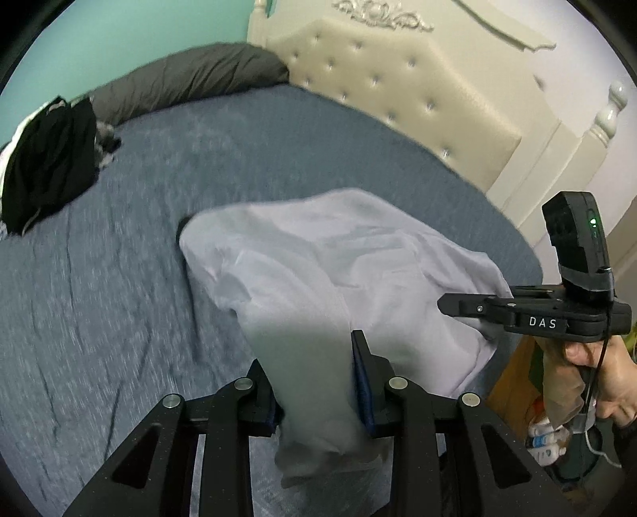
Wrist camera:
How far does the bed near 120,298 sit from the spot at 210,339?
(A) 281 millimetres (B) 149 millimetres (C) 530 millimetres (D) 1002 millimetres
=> (B) 149 millimetres
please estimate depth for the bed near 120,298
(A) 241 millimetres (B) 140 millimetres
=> (A) 241 millimetres
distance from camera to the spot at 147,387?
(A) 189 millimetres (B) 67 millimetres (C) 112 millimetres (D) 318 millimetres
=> (A) 189 millimetres
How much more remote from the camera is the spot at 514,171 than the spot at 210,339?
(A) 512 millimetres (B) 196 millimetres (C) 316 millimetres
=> (B) 196 millimetres
